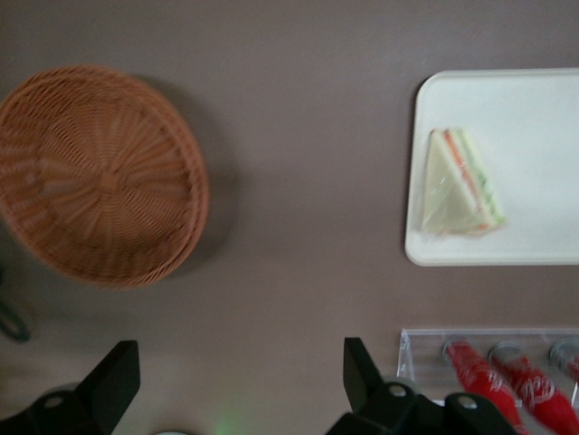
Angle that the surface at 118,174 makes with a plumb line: 87°
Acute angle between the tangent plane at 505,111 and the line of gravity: 90°
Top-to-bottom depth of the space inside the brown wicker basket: 1.9 inches
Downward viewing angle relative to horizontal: 74°
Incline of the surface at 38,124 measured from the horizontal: 50°
